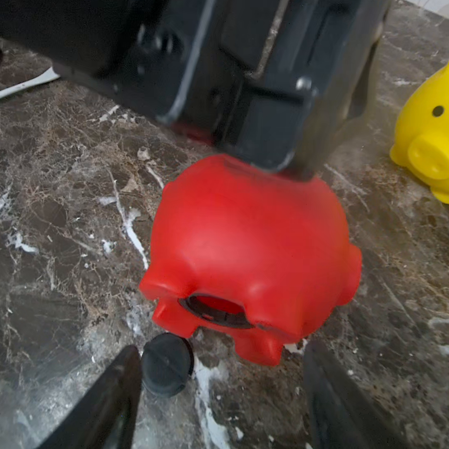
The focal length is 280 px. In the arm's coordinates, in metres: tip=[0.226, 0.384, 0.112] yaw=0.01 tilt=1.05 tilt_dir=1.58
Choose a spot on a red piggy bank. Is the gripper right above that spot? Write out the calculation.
Red piggy bank: at (255, 267)
Spot straight below the gripper: (224, 379)
Gap right in the picture ≈ 0.012 m
Gap up in the picture ≈ 0.031 m
Picture right, in the arm's axes = (cos(yaw), sin(yaw)) = (cos(0.01), sin(0.01)) = (1.000, 0.010)
Picture up, in the arm's axes = (-sin(yaw), cos(yaw)) = (-0.010, 1.000)
Move = gap right · picture right + gap up · picture up = 0.012 · (1.000, 0.010) + 0.031 · (-0.010, 1.000) = (0.012, 0.031) m
New position = tip + move = (0.226, 0.384) + (0.012, 0.031) = (0.238, 0.415) m
Length of the move = √(0.012² + 0.031²) = 0.033 m
Lined up (within 0.02 m)? 0.033 ≥ 0.02, so no
